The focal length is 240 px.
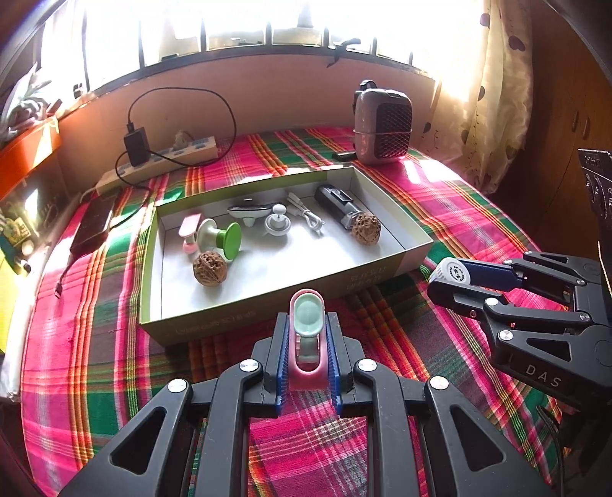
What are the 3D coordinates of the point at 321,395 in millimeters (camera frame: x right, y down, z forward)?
(10, 89, 135)

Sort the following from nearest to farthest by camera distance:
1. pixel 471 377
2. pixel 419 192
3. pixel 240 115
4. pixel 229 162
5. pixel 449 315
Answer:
1. pixel 471 377
2. pixel 449 315
3. pixel 419 192
4. pixel 229 162
5. pixel 240 115

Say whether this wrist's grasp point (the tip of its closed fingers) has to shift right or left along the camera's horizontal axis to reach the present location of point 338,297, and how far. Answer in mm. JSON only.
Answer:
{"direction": "right", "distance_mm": 27}

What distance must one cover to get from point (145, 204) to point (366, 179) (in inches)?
12.14

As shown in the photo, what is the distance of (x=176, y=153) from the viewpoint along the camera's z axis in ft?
1.15

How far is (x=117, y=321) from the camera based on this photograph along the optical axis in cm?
15.8

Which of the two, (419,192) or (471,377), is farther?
(419,192)

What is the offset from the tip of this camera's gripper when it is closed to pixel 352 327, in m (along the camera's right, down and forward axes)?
(0.036, 0.017, 0.040)

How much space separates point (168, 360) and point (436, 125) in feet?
2.90

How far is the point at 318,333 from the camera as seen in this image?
0.10 meters

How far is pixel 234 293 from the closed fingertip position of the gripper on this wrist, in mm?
81

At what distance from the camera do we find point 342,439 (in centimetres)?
11.4

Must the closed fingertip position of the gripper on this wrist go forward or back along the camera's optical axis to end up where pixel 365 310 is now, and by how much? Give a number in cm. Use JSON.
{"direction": "forward", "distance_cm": 5.0}

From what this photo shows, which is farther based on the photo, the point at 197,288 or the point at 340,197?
the point at 340,197

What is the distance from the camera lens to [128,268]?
200 millimetres

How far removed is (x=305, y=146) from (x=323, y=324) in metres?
0.41

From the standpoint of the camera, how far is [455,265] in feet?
0.46

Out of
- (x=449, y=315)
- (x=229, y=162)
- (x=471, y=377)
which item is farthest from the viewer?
(x=229, y=162)

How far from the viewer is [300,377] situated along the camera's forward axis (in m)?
0.09

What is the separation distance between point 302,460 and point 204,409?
0.292ft

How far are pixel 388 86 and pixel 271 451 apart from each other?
0.76 meters

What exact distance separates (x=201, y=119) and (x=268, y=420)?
540mm

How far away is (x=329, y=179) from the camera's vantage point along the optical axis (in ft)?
0.91

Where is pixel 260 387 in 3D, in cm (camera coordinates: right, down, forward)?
(-1.6, 4.4, 7.2)

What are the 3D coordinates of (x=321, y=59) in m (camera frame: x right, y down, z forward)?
(0.037, -0.463, 0.399)

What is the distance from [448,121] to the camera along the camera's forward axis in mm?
566

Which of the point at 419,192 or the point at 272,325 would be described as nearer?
the point at 272,325
